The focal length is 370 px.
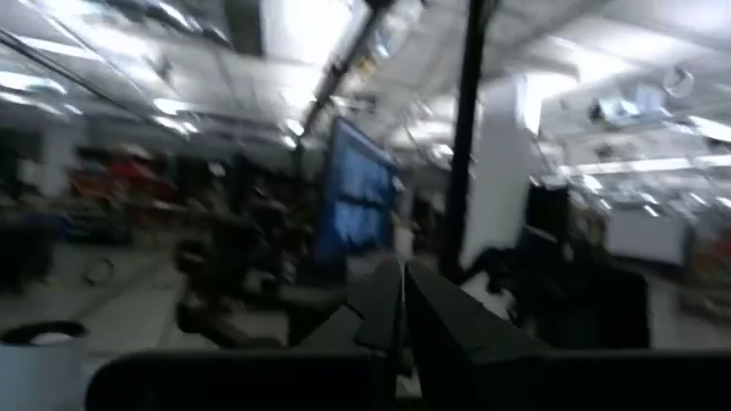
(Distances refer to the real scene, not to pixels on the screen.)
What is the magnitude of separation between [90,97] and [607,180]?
20.311 ft

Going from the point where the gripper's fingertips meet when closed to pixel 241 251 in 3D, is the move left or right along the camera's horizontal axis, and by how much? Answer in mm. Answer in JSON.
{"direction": "left", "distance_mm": 225}

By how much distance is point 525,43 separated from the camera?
3.216m

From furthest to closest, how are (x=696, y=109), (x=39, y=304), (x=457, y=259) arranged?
(x=696, y=109)
(x=39, y=304)
(x=457, y=259)

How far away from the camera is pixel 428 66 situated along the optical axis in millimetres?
3570

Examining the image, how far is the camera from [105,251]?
426.0cm

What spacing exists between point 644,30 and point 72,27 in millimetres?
5194

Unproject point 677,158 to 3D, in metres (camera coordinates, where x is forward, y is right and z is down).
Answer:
(3.825, 3.231, -0.534)

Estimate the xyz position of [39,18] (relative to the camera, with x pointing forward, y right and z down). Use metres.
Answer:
(3.525, -3.161, -1.828)

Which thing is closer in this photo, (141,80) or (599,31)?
(599,31)

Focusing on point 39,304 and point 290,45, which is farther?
point 290,45

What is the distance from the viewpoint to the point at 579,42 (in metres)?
3.120

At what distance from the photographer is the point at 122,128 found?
460.2 centimetres

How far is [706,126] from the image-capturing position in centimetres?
356.2

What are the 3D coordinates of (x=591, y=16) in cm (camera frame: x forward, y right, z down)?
(285.5, 173.4, -150.3)

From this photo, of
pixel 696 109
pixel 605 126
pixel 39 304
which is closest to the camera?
pixel 39 304

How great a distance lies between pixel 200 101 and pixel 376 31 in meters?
2.673

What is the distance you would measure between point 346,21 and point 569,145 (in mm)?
2863

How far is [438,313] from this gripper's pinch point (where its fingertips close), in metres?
0.037

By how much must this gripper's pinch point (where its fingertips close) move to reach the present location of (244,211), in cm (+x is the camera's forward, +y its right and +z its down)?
(53.5, -22.6, -1.5)

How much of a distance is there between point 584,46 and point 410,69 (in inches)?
59.90

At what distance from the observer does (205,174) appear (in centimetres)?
486.2

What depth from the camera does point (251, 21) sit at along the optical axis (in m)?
3.335

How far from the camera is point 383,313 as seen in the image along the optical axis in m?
0.072

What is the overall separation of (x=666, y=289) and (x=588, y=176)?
54.50 inches

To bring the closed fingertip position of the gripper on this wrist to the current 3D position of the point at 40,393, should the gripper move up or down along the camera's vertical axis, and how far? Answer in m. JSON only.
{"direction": "down", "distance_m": 0.235}

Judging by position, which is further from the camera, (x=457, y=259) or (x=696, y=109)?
(x=696, y=109)
